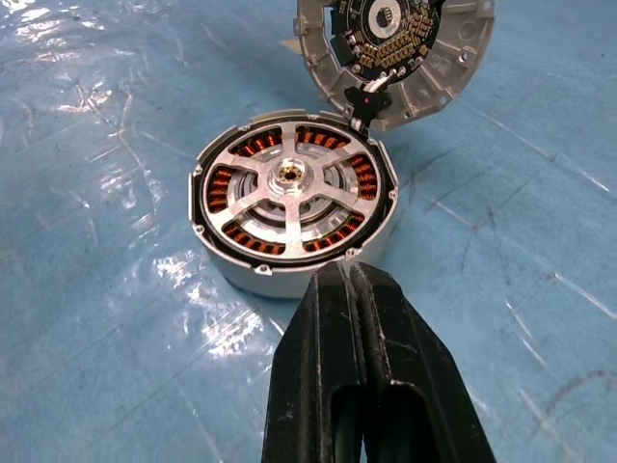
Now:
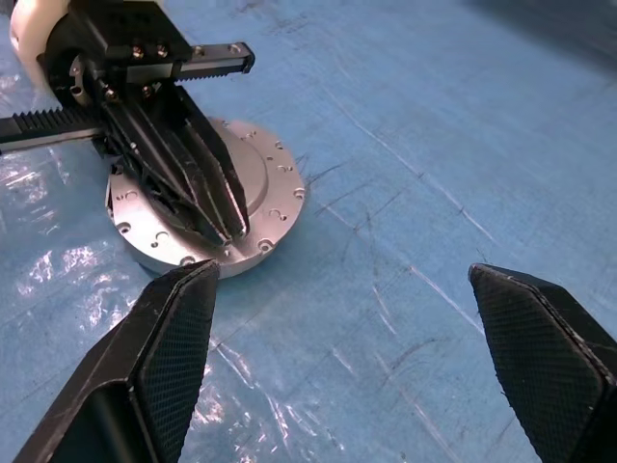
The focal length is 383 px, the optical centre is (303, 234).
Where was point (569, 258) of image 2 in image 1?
out of view
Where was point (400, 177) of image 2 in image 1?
[526, 162]
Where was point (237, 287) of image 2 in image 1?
hidden
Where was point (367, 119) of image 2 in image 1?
[476, 96]
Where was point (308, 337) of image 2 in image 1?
hidden
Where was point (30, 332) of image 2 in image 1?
[115, 351]
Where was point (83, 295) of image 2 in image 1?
[167, 311]
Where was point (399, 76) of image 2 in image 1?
[510, 44]
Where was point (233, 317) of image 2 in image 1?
hidden
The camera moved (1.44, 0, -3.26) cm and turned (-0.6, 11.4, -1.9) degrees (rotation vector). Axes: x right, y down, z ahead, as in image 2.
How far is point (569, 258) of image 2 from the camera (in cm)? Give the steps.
In image 1: out of view, so can't triangulate
Estimated depth ≈ 24.0 cm
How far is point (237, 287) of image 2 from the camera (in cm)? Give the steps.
In image 1: hidden, so can't triangulate
Estimated depth ≈ 20.5 cm
